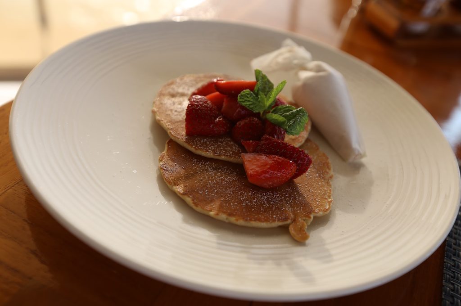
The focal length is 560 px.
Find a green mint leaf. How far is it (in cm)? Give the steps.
Location: (292, 118)
Edge pixels: (277, 106), (304, 128)
Span in pixels = √((304 − 277)² + (128 − 106)²) = 35 px
True span ≈ 2.3 cm
Distance = focal length × true span ÷ span in pixels = 560 × 2.3 ÷ 35 = 36.8 cm
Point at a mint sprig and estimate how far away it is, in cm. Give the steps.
Location: (268, 101)
Edge pixels: (246, 89), (304, 129)
Span in pixels = √((304 − 246)² + (129 − 89)²) = 70 px
True span ≈ 4.6 cm
Distance = focal length × true span ÷ span in pixels = 560 × 4.6 ÷ 70 = 36.8 cm
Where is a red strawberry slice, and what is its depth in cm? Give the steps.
Location: (285, 153)
Edge pixels: (261, 140), (309, 165)
Span in pixels = √((309 − 261)² + (165 − 140)²) = 54 px
True span ≈ 3.4 cm
Distance = focal length × true span ÷ span in pixels = 560 × 3.4 ÷ 54 = 35.3 cm
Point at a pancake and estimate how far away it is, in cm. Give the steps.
Location: (244, 195)
Edge pixels: (162, 176), (330, 204)
Span in pixels = √((330 − 162)² + (204 − 176)²) = 170 px
True span ≈ 10.4 cm
Distance = focal length × true span ÷ span in pixels = 560 × 10.4 ÷ 170 = 34.3 cm
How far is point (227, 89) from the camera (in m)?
0.383
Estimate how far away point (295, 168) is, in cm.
34.7
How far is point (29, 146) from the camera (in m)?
0.316
